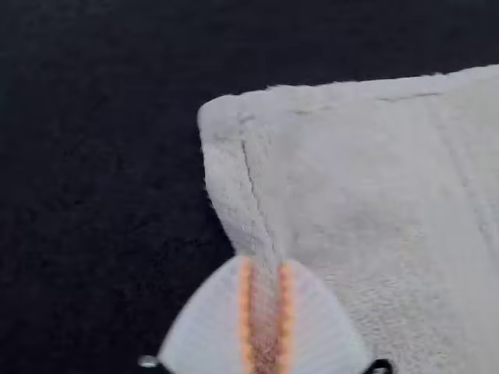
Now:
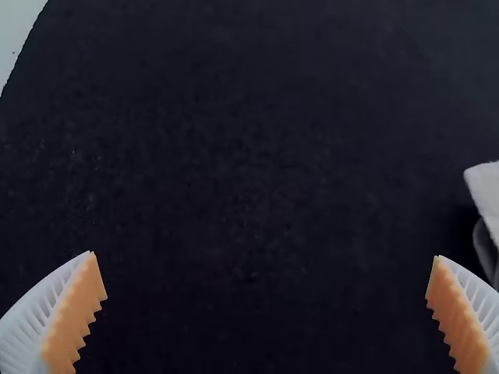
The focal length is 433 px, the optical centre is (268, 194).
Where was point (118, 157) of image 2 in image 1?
out of view
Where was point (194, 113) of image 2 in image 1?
out of view
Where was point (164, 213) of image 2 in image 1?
out of view
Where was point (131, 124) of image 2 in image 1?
out of view
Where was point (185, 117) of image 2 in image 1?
out of view
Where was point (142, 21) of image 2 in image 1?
out of view
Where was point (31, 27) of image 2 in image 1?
out of view
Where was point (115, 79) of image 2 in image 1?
out of view
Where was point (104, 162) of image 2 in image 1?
out of view
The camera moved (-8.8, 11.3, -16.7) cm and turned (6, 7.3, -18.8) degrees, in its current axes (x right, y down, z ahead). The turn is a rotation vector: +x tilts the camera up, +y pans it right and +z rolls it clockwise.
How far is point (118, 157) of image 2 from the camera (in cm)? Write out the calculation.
In image 1: out of view, so can't triangulate
Estimated depth ≈ 18.7 cm
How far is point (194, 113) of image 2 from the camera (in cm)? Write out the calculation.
In image 1: out of view, so can't triangulate
Estimated depth ≈ 21.3 cm
